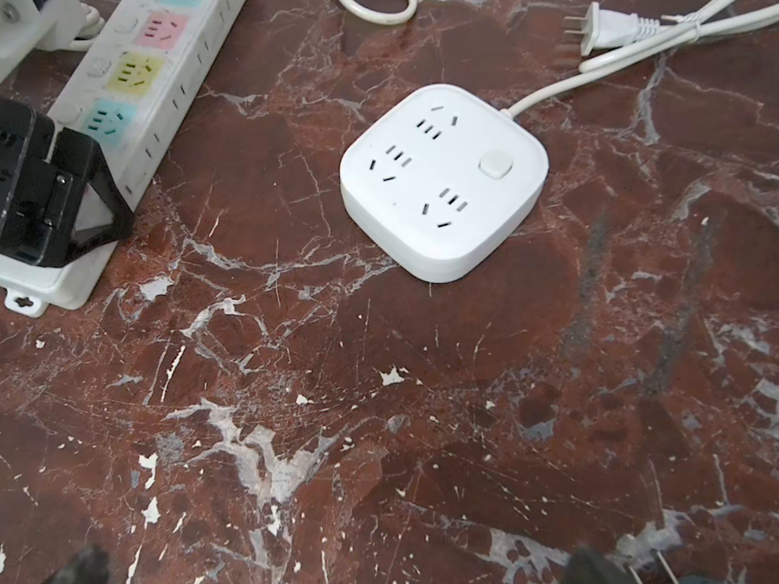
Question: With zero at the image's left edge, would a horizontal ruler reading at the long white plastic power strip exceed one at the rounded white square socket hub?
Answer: No

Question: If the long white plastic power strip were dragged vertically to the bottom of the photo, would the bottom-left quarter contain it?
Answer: Yes

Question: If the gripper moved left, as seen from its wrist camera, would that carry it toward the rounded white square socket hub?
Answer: No

